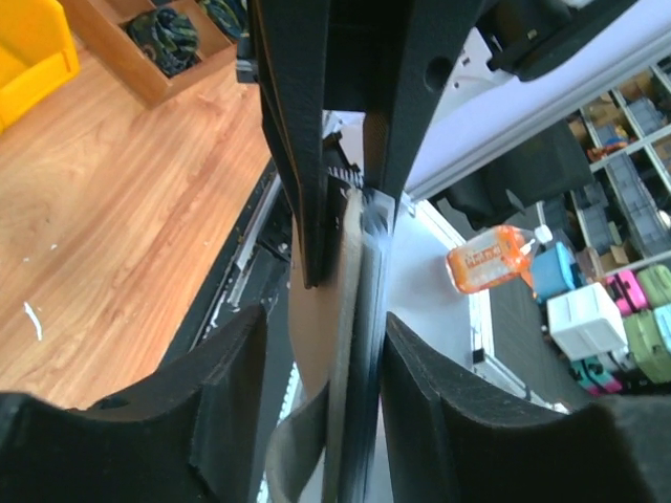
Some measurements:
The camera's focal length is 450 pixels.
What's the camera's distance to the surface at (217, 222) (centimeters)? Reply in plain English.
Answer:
Approximately 55.2 centimetres.
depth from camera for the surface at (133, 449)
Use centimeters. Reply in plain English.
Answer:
It's roughly 4.8 centimetres from the lens.
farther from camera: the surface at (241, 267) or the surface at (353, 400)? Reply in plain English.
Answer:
The surface at (241, 267).
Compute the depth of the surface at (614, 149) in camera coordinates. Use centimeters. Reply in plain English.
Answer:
Looks like 476.6 centimetres.
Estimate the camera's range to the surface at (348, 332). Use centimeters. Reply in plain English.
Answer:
11.0 centimetres, roughly.
